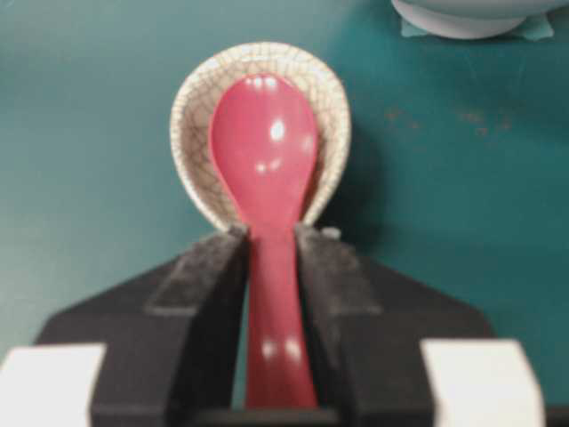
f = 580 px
depth reading for point (110, 47) ... 27 cm.
direct distance the small crackled dish at (192, 116)–point (110, 47) ... 9 cm.
the spoon at (267, 170) depth value ... 19 cm.
distance from camera to the small crackled dish at (192, 116) ... 21 cm.
lens-to-point (436, 175) distance ... 22 cm.
